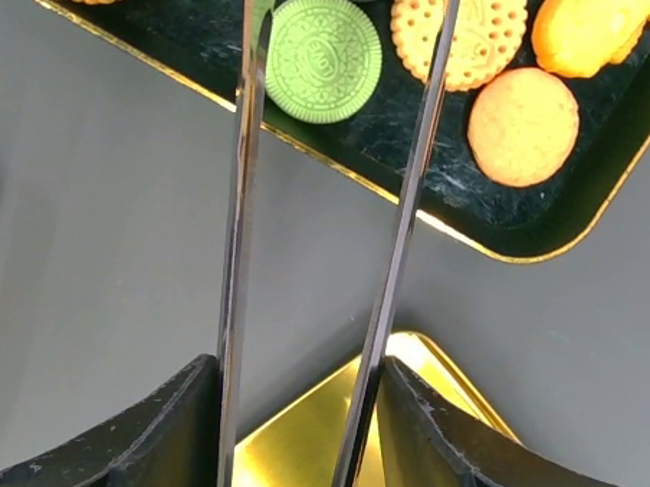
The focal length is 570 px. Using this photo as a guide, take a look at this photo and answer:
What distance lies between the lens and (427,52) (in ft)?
0.686

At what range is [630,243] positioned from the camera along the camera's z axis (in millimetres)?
245

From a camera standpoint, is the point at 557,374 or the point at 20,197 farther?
the point at 557,374

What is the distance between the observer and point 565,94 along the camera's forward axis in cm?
21.9

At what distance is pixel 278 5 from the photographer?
20.6 centimetres

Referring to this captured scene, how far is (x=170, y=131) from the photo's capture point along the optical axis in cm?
22.1

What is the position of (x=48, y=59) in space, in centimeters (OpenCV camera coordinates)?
(-10.4, -6.9, 21.2)

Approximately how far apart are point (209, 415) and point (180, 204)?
121 mm

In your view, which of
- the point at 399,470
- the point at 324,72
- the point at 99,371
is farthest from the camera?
the point at 99,371

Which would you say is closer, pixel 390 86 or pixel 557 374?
pixel 390 86

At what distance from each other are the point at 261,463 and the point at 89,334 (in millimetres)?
98

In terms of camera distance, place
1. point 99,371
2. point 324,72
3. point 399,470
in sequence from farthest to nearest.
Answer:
point 99,371 > point 324,72 > point 399,470

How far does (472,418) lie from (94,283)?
7.13 inches

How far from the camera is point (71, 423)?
0.244 meters

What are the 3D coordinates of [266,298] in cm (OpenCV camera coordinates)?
(-2.5, 2.3, 23.9)

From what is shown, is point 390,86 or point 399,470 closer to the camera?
point 399,470

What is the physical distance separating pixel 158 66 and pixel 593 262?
0.193 meters

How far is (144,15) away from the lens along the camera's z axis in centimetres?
20.9

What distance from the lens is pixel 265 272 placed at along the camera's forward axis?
236mm

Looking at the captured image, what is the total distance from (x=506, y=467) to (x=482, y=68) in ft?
0.554

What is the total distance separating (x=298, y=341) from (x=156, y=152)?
98 millimetres

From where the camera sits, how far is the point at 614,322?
0.830ft

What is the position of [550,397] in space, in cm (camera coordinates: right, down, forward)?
(10.5, 7.2, 25.9)
